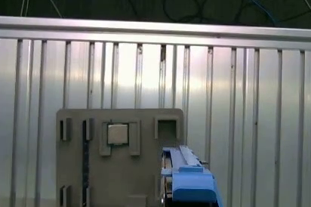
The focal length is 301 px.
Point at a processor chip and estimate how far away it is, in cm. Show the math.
Position in the image: (116, 134)
Edge pixels: (107, 134), (128, 134)
Size in the image = 128 − 107 = 21 px
Actual size ≈ 3.2 cm
Depth = focal length × actual size / size in the image = 301 × 3.2 / 21 = 45.9 cm
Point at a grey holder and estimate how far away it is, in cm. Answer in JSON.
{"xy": [78, 174], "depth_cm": 48.5}
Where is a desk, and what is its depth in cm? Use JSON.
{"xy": [305, 152], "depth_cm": 51.1}
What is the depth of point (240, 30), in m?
0.511
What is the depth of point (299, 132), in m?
0.512
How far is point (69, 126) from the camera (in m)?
0.483
